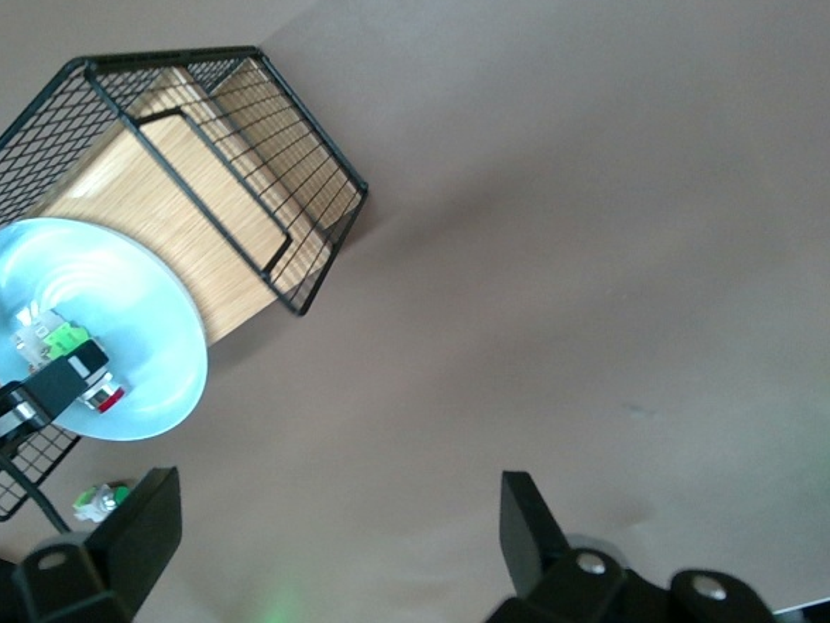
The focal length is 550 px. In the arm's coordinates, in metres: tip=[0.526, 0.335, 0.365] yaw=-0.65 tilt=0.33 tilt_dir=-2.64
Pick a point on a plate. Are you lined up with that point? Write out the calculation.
Plate: at (78, 269)
Going straight down, the gripper lands at: (421, 188)
Error right in the picture: about -0.231 m
Error up in the picture: about -0.023 m
Picture right, in the arm's axes = (cos(yaw), sin(yaw)) = (cos(-0.65), sin(-0.65)) = (0.796, -0.605)
Picture up, in the arm's axes = (-sin(yaw), cos(yaw)) = (0.605, 0.796)
Move = error right * picture right + error up * picture up = -0.231 * (0.796, -0.605) + (-0.023) * (0.605, 0.796) = (-0.198, 0.121) m
New position = tip + move = (0.526, 0.335) + (-0.198, 0.121) = (0.328, 0.456) m
Distance to move = sqrt((-0.198)^2 + 0.121^2) = 0.232 m
Lined up (within 0.02 m)? 0.232 >= 0.02, so no
